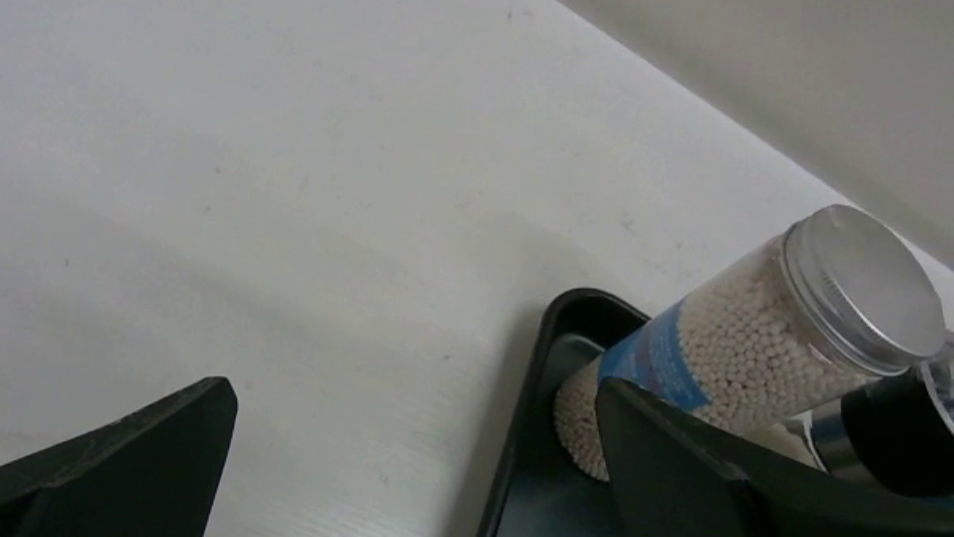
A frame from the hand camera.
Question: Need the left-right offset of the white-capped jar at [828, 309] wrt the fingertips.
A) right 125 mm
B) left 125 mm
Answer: A

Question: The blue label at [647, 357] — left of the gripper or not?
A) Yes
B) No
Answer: B

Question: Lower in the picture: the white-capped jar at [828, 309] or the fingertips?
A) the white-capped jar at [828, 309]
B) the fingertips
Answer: B

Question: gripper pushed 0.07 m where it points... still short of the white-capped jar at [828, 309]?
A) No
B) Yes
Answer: A

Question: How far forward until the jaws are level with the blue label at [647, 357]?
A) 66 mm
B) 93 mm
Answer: A

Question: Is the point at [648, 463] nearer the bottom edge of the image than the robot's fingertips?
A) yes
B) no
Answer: A

